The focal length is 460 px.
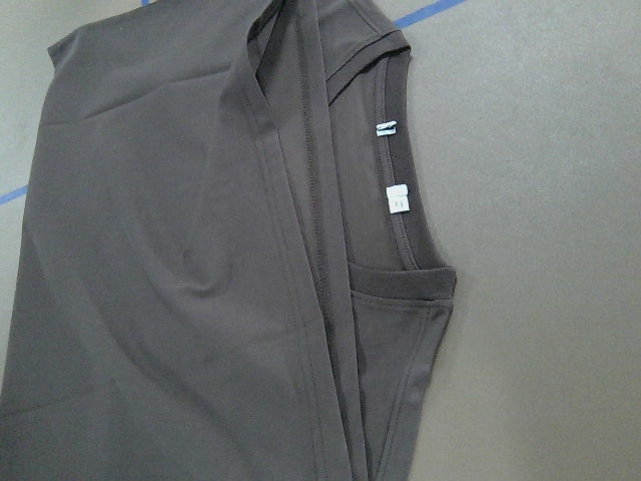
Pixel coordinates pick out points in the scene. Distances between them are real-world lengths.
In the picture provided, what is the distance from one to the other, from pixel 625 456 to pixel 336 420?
5.65 inches

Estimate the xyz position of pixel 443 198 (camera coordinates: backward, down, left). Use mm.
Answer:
(-289, -25, -76)

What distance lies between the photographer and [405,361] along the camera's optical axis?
0.870 ft

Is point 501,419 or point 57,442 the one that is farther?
point 57,442

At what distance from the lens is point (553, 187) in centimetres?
26.5

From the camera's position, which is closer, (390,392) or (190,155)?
(390,392)

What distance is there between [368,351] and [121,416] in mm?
189

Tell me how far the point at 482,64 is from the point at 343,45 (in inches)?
4.35

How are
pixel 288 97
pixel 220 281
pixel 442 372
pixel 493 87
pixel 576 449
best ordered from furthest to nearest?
pixel 288 97, pixel 220 281, pixel 493 87, pixel 442 372, pixel 576 449

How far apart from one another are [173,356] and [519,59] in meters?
0.308

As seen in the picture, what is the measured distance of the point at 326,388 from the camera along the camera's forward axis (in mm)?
277

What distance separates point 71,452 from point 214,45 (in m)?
0.355

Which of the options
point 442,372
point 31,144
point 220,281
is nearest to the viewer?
point 442,372

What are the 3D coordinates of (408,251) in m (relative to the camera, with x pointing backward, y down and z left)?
(-0.284, 0.007, -0.053)

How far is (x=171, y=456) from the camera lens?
0.305m

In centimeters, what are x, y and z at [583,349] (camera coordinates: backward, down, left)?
(-23.4, 5.6, -13.2)

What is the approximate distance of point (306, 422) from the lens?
0.276 metres

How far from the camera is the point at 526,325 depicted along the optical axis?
248mm

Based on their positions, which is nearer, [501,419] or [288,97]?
[501,419]

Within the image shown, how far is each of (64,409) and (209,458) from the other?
14.1cm

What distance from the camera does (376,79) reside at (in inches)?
13.30

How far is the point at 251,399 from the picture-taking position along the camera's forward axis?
29.5 cm

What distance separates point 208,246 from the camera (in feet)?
1.145
